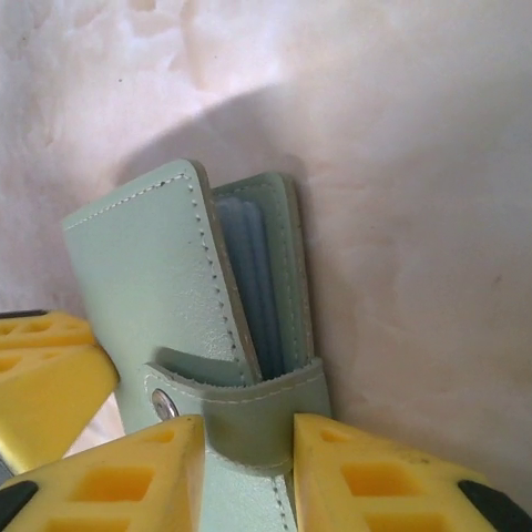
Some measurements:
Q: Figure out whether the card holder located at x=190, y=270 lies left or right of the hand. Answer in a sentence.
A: To bring the tool in line with the card holder located at x=190, y=270, nudge it left.
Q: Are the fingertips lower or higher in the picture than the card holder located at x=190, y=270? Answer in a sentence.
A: The fingertips are lower in the picture.
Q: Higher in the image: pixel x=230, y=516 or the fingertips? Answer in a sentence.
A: The fingertips are higher in the image.
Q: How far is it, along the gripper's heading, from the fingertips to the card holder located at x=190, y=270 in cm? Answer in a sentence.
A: Along where the gripper points, the separation between its tips and the card holder located at x=190, y=270 is 1.4 cm.
